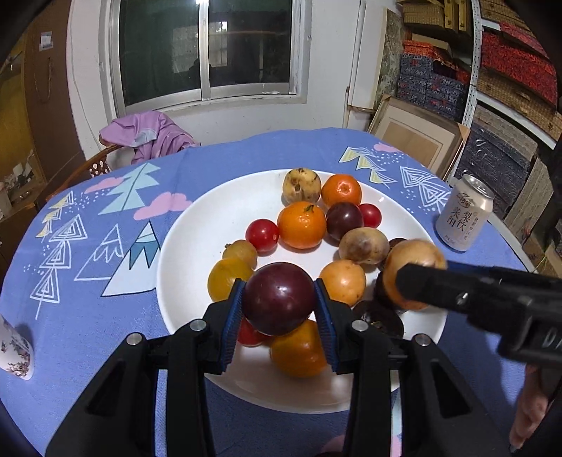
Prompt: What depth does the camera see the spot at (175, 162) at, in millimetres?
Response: Roughly 342 millimetres.

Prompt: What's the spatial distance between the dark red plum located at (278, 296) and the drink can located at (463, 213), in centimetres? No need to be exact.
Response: Roughly 25 centimetres.

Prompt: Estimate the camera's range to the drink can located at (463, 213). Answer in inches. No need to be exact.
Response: Roughly 7 inches.

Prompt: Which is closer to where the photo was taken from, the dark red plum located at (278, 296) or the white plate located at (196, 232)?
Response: The dark red plum.

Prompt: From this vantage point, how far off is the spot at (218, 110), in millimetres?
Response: Roughly 1023 millimetres.

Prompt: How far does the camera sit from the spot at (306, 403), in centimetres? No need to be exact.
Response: Roughly 9 centimetres.

